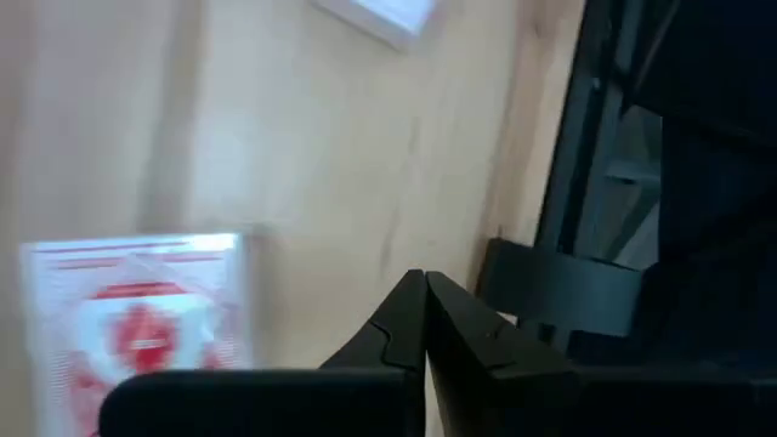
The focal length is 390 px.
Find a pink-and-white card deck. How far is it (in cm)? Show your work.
Pixel: (92, 307)
Edges: (28, 342), (248, 327)
Span in the image = sqrt((248 - 28)**2 + (342 - 327)**2) = 221 px
True span ~ 8.0 cm
Distance = focal length * true span / span in the image = 390 * 8.0 / 221 = 14.1 cm
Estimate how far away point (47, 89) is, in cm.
13.8
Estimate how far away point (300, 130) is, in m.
0.144
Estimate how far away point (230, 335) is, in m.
0.146
